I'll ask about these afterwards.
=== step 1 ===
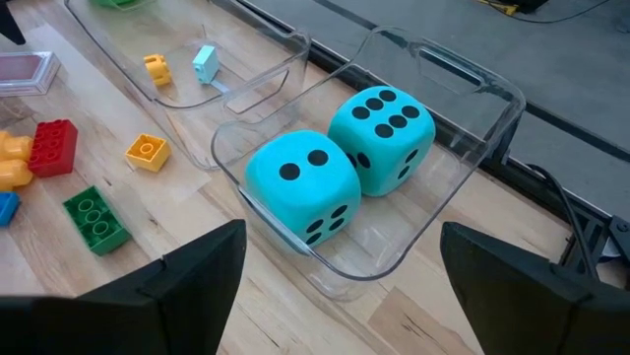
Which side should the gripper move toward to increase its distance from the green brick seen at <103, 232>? right
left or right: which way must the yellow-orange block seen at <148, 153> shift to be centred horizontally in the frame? right
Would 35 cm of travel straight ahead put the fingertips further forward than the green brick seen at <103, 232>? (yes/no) Yes.
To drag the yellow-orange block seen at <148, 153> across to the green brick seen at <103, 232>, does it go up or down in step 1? down
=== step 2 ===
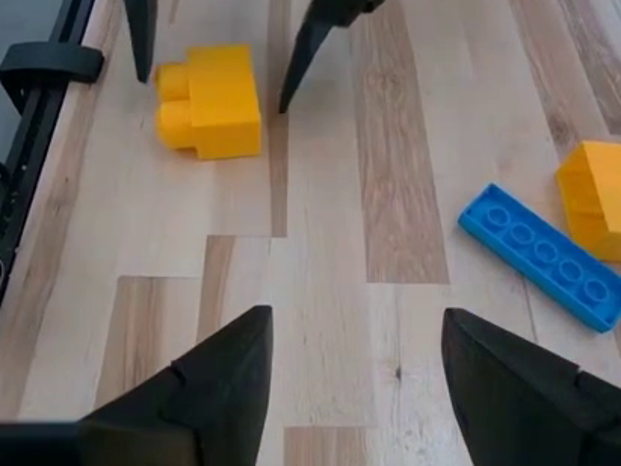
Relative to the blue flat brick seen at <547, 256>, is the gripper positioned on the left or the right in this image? left
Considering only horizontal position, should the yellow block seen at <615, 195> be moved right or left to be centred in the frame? left
